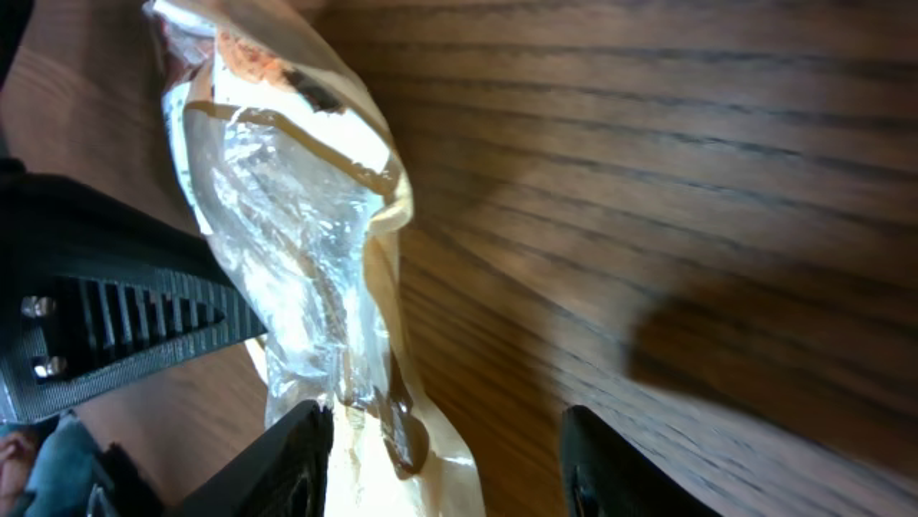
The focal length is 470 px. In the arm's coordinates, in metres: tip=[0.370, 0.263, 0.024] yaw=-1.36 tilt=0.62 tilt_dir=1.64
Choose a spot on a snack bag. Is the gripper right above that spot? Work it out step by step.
Snack bag: pixel (291, 171)
Where the gripper would land: (526, 358)
Offset right in the image ≈ -0.059 m
Offset up in the image ≈ 0.044 m
Image right, in the arm's axes = (cos(yaw), sin(yaw)) = (cos(-1.36), sin(-1.36)) = (0.209, -0.978)
Image up, in the arm's axes = (-sin(yaw), cos(yaw)) = (0.978, 0.209)
Move = offset right · image right + offset up · image up = -0.059 · (0.209, -0.978) + 0.044 · (0.978, 0.209) = (0.031, 0.067) m
Target = tip + move = (0.370, 0.263) + (0.031, 0.067) = (0.401, 0.330) m
Length of the move = √(0.031² + 0.067²) = 0.074 m
Lined up (within 0.02 m)? 0.074 ≥ 0.02, so no
